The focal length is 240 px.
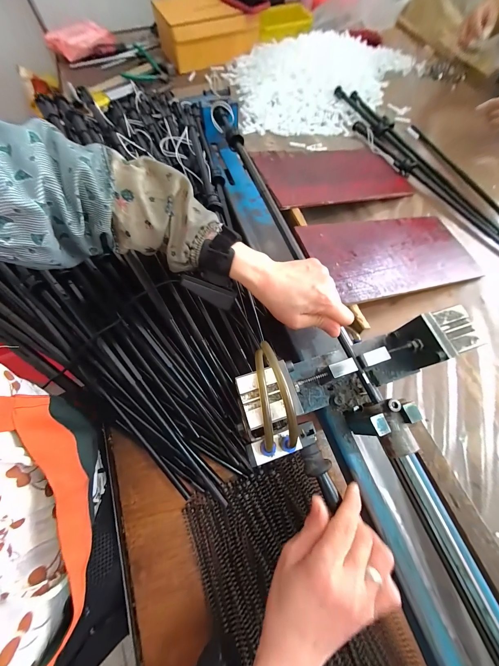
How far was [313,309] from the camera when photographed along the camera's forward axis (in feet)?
0.862

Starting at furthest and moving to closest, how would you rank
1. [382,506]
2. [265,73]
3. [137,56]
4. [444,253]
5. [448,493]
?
1. [137,56]
2. [265,73]
3. [444,253]
4. [448,493]
5. [382,506]

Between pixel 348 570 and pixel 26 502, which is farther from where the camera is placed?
pixel 348 570

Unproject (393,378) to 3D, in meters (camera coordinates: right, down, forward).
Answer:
(0.182, 0.057, 0.300)

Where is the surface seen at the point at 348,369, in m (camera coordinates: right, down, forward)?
(0.107, 0.040, 0.255)

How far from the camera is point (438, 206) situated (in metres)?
0.552

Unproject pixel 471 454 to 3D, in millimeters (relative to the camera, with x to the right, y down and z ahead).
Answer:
(337, 184, 359)

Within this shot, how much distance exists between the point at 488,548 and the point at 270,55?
1.191 meters

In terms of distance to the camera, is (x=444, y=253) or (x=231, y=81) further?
(x=231, y=81)

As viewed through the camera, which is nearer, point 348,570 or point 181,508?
point 348,570

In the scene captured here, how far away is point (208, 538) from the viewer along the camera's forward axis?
1.004 ft

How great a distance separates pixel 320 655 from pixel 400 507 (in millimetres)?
201

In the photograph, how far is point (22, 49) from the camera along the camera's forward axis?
732 mm

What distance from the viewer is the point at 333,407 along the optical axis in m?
0.297

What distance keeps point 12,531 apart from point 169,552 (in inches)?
8.41

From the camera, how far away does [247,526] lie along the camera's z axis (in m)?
0.296

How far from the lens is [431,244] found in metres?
0.469

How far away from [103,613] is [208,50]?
128.4 cm

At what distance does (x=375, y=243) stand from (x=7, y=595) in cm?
59.0

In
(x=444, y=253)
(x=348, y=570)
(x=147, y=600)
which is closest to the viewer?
(x=348, y=570)

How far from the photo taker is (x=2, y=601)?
5.85 inches

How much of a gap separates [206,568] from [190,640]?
0.224ft

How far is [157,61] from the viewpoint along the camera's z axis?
2.397 ft
